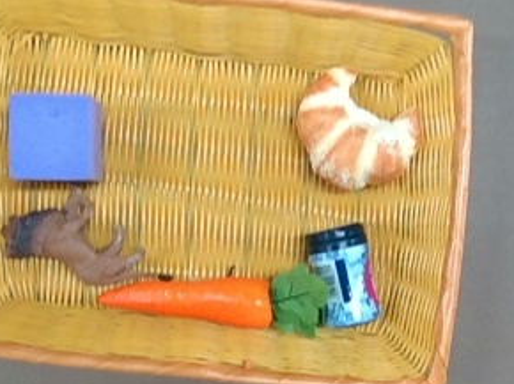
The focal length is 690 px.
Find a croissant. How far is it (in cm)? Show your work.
Location: (357, 149)
Edges: (301, 104), (406, 166)
Apparent size = √((406 - 301)² + (166 - 104)²) = 122 px
Actual size ≈ 9.5 cm
Distance = focal length · actual size / apparent size = 690 · 9.5 / 122 = 53.7 cm
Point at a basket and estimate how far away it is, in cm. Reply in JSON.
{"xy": [199, 73], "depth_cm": 56.0}
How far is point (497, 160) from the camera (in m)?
0.574
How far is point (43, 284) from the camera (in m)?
0.565
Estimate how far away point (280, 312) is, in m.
0.547
